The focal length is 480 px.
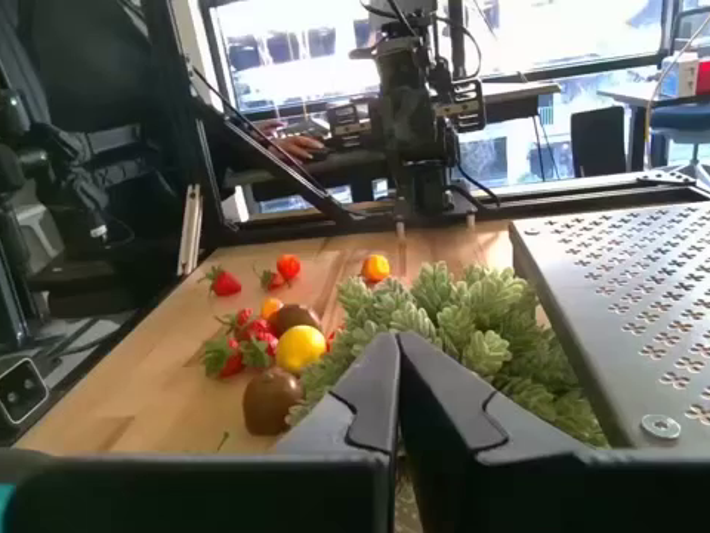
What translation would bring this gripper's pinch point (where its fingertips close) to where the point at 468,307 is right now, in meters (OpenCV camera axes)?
(0.039, 0.000, 0.104)

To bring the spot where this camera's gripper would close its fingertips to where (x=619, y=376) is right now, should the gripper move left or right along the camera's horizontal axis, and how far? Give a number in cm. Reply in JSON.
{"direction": "right", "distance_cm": 7.4}

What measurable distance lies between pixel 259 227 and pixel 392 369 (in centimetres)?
78.5

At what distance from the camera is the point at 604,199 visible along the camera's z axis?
2.332 ft

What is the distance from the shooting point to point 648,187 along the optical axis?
28.34 inches

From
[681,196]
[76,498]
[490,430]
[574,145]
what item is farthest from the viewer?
[574,145]

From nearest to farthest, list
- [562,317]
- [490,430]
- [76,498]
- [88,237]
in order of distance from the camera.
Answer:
1. [76,498]
2. [490,430]
3. [562,317]
4. [88,237]

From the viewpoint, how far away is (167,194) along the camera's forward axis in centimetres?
88.6

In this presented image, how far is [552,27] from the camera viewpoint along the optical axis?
3426 mm

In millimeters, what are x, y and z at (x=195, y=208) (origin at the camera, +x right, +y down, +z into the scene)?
(-251, -92, 756)

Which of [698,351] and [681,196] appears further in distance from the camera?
[681,196]

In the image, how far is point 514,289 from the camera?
8.38 inches

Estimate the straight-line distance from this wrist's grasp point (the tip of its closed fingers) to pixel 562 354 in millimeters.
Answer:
121

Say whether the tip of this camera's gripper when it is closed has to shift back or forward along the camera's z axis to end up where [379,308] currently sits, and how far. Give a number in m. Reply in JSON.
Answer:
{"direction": "forward", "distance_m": 0.109}

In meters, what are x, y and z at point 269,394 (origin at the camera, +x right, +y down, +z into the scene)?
(-0.065, 0.098, 0.367)

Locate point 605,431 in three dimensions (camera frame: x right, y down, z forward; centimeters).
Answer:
(7.8, 5.2, 14.9)

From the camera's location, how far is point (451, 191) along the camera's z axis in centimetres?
78.6

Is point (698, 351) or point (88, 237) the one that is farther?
point (88, 237)

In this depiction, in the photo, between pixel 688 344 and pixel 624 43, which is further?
pixel 624 43

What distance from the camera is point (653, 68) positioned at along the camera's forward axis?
338.2 cm

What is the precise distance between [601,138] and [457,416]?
148.11 inches

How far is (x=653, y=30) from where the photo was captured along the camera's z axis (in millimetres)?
3301

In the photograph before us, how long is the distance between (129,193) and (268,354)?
23.55 inches

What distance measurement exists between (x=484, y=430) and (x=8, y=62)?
2.893 m

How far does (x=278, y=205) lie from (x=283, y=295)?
1.451 feet

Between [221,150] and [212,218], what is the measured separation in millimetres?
112

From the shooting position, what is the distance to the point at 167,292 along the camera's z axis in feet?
2.138
